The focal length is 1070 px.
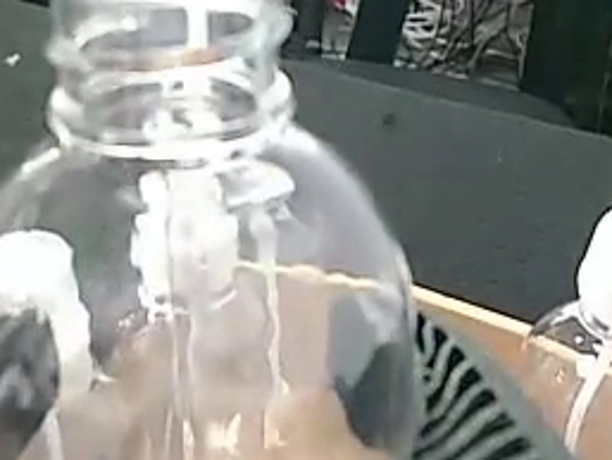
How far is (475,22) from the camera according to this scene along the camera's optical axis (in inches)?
65.99

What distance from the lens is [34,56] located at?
1.629 ft

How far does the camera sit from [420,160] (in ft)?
1.449

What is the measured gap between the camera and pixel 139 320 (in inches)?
3.80

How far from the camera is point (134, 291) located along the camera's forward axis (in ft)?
0.316

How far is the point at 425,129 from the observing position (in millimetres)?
458

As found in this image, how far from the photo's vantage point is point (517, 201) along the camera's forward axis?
0.423 metres

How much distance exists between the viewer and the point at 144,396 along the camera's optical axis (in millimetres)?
98

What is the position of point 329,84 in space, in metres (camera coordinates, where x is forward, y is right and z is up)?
(0.483, 0.011, 0.066)

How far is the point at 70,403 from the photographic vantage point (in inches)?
3.83

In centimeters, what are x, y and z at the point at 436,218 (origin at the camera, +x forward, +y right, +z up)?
(41.3, 5.0, 0.5)

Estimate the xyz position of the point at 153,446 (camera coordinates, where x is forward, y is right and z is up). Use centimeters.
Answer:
(9.9, -1.4, -2.0)
